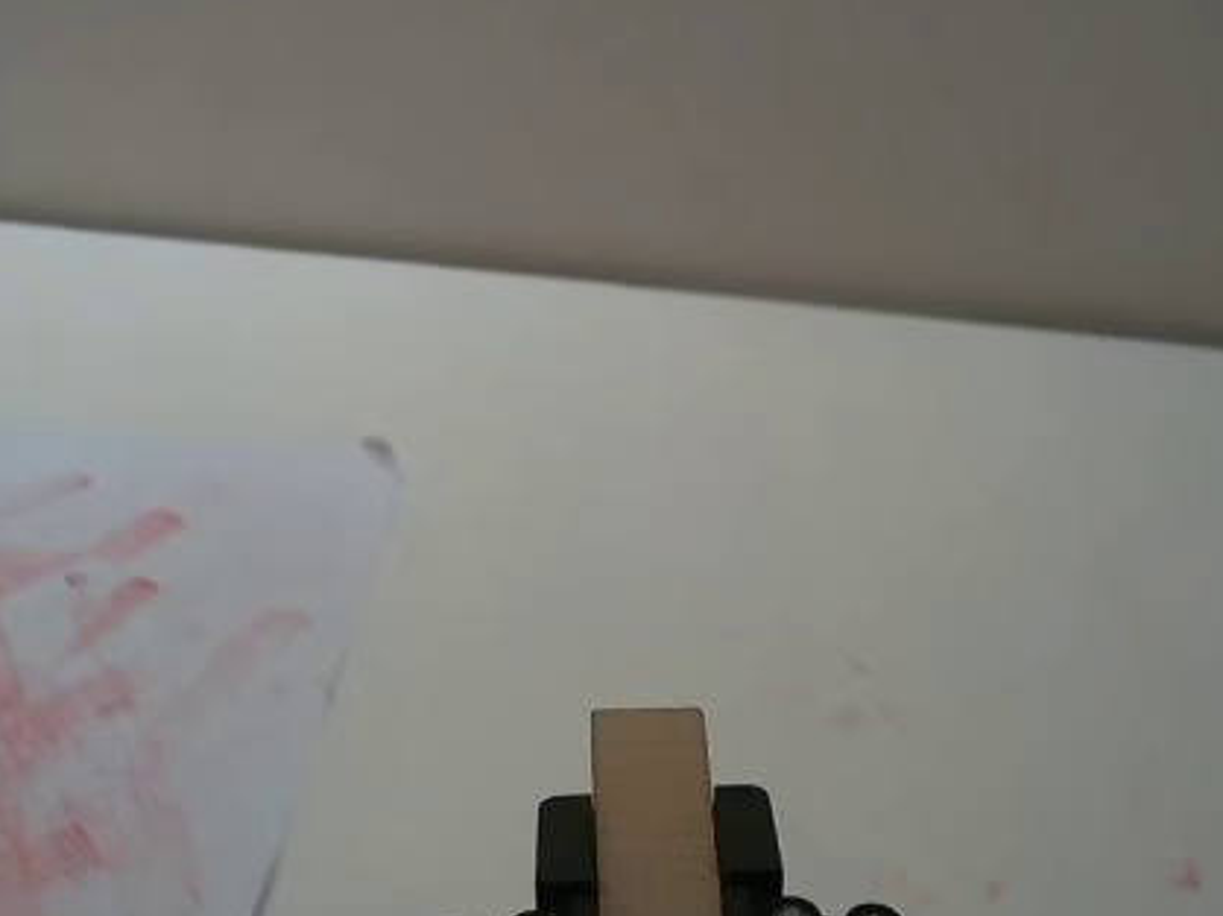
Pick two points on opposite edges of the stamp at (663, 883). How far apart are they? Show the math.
True size ≈ 1.7 cm
Opposite edges: (596, 886), (722, 882)
Size in pixels = √((722 - 596)² + (886 - 882)²) = 126 px
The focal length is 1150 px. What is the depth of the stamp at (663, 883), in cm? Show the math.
Distance from the camera = focal length × true size / size in pixels = 1150 × 1.7 / 126 = 15.5 cm
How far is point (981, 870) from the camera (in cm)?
26.1
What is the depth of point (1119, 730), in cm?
29.1
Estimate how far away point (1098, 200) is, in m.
0.399
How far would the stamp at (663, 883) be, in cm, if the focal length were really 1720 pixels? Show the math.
Distance from the camera = focal length × true size / size in pixels = 1720 × 1.7 / 126 = 23.2 cm
